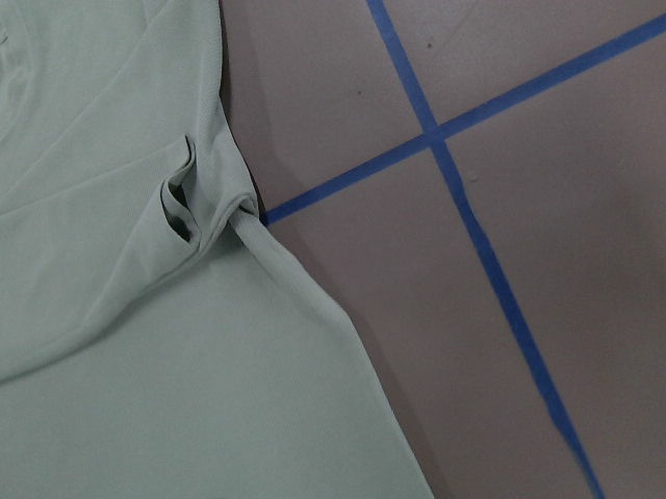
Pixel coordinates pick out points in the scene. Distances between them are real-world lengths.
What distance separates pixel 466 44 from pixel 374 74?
6.2 centimetres

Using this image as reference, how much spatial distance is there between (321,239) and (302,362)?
8.7 centimetres

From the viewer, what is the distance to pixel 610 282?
0.914ft

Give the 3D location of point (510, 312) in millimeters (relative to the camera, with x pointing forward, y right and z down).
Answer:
(295, 108, 40)

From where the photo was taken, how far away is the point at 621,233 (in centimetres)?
27.8

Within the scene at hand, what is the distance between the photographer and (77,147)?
1.344ft

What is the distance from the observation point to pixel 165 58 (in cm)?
37.7

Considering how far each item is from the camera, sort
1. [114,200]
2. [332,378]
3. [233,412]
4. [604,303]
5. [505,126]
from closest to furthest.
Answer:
[604,303], [505,126], [332,378], [233,412], [114,200]

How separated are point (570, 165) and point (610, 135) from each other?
0.027m

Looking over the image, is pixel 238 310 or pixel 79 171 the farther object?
pixel 79 171

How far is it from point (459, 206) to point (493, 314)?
7.1cm

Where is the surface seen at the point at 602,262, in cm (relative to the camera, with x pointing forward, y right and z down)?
(28.0, 15.6, 0.8)

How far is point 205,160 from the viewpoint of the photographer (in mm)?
346

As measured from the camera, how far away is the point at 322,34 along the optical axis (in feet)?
1.124

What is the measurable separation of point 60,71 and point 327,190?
0.901ft

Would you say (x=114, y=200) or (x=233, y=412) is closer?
(x=233, y=412)

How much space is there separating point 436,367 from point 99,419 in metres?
0.279

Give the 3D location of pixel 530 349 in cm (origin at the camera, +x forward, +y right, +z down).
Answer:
(29.1, 11.8, 6.2)

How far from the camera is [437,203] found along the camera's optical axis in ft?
1.024

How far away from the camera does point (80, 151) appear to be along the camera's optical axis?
1.341 feet

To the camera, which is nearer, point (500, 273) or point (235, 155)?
point (500, 273)

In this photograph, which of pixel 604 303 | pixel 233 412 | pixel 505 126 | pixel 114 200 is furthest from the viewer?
pixel 114 200

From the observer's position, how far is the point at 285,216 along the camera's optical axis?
0.346 m
